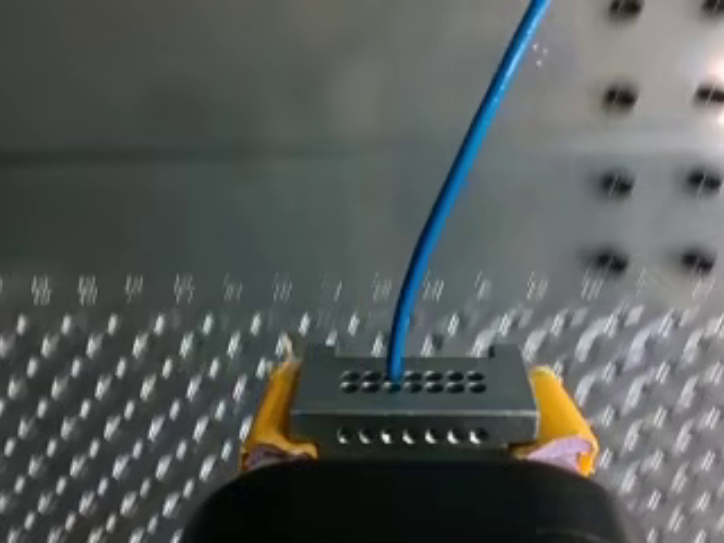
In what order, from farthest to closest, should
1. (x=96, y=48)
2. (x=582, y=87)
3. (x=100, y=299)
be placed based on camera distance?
(x=100, y=299), (x=96, y=48), (x=582, y=87)

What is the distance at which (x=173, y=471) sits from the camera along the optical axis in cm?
30.5

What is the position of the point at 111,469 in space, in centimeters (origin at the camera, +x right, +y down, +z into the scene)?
(-11.1, 8.8, 30.9)

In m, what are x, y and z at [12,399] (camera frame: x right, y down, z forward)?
(-0.151, 0.056, 0.305)

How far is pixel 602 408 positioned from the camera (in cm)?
26.6

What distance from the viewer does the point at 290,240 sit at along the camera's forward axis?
0.264 m

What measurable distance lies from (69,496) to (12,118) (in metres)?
0.167

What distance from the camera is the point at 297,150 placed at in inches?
9.99

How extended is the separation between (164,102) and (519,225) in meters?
0.138

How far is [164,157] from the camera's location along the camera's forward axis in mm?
262

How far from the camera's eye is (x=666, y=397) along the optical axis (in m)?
0.260

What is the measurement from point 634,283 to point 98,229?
207mm

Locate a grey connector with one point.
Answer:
(415, 408)

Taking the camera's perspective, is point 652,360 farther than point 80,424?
No

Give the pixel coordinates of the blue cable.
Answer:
[453, 191]

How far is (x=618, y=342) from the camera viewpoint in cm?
25.7

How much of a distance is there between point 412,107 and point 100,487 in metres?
0.218

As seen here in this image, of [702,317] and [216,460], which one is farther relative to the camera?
[216,460]

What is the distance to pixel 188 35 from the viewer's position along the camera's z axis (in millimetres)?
248
